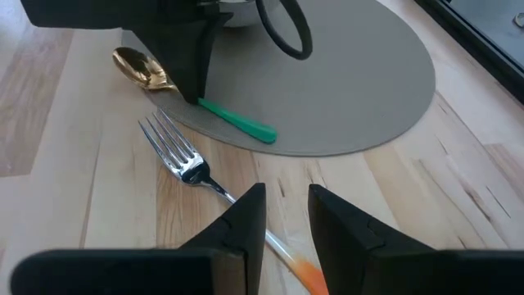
**Horizontal alignment with the silver metal fork at (182, 160) requires moving which way, left or right?**
Left.

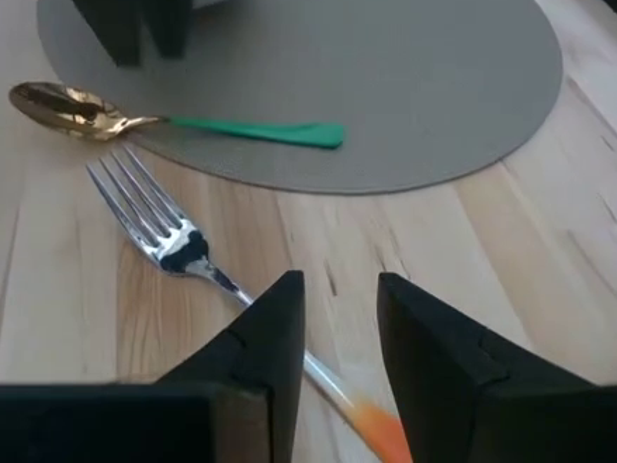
**Horizontal alignment with the fork at (165, 231) requires moving which way, left or right?**
Left.

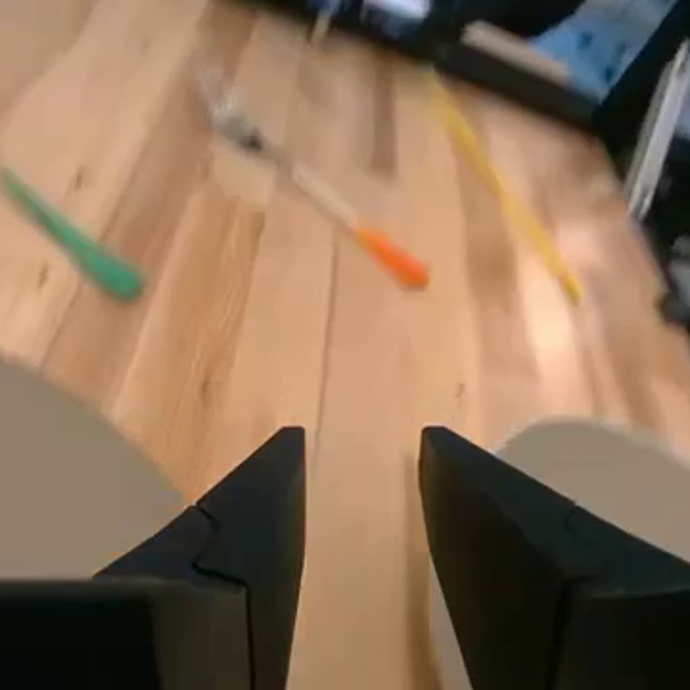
**Horizontal alignment with the spoon at (69, 234) requires moving which way, left or right?**
Left.

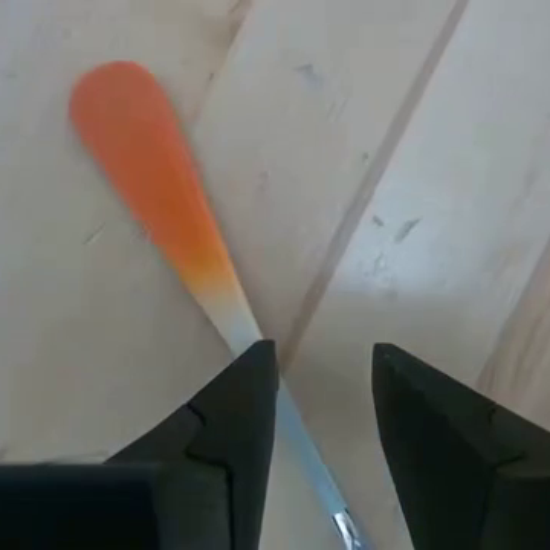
**Horizontal alignment with the orange handle at (147, 168) requires moving which way, left or right?**
Left.

